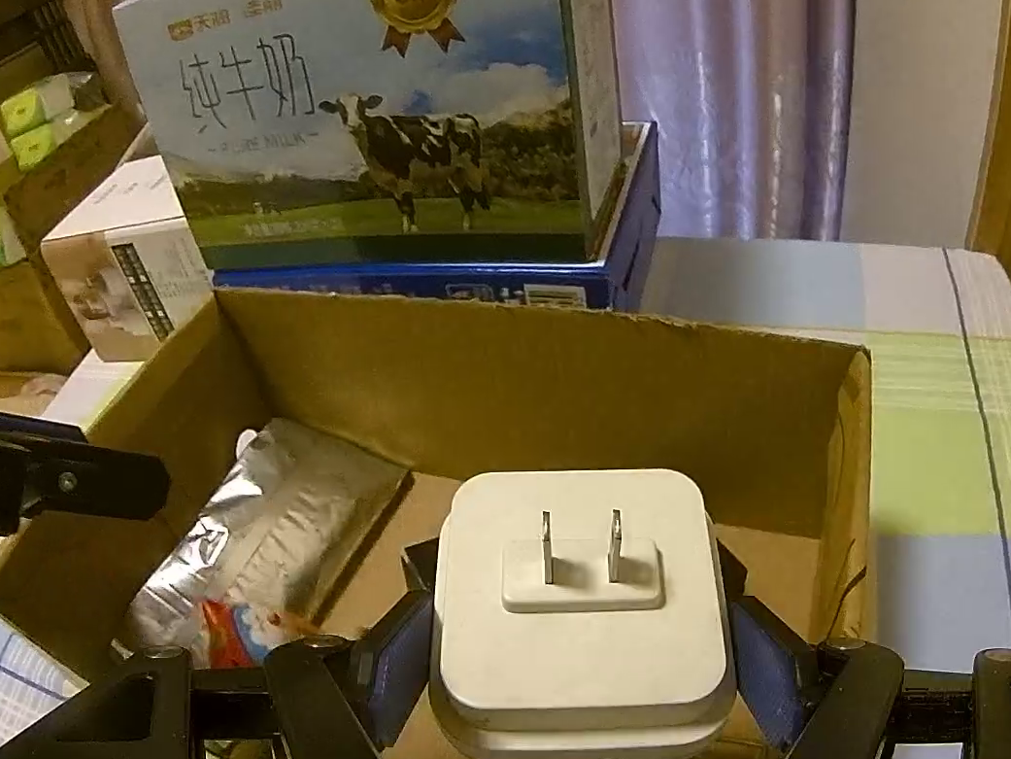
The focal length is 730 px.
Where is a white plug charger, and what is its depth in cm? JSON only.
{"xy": [581, 634], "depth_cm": 11.5}
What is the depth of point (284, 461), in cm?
36.3
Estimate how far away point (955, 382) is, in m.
0.424
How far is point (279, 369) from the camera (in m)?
0.380
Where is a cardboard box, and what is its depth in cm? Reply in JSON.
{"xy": [338, 85], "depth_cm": 33.2}
